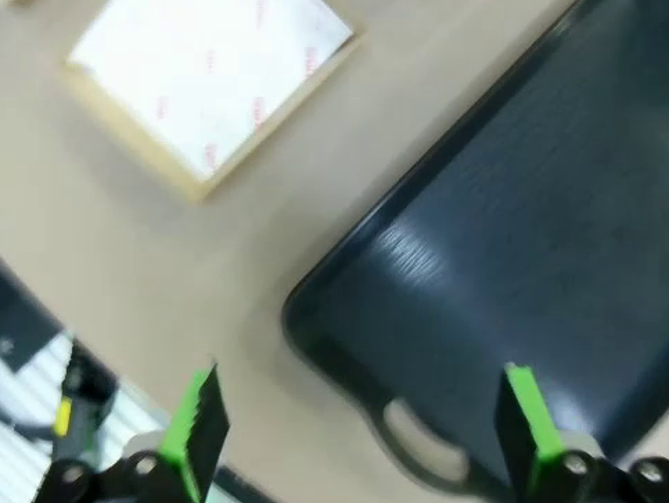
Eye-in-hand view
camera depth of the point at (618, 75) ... 12.0 inches
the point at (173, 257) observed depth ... 12.1 inches
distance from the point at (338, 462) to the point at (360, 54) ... 10.8 inches
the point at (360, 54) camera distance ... 11.6 inches
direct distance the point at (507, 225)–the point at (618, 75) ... 5.6 inches
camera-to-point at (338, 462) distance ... 13.2 inches
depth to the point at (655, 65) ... 12.0 inches
